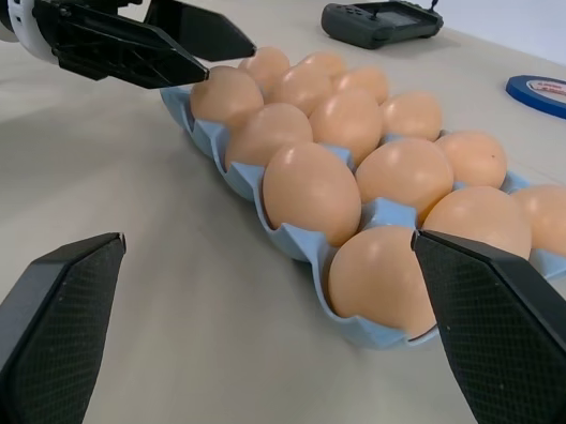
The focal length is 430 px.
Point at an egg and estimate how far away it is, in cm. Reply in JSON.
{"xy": [311, 193], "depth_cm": 17.8}
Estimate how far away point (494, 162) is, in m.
0.22
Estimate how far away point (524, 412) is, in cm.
6.4
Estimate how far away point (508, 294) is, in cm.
6.8
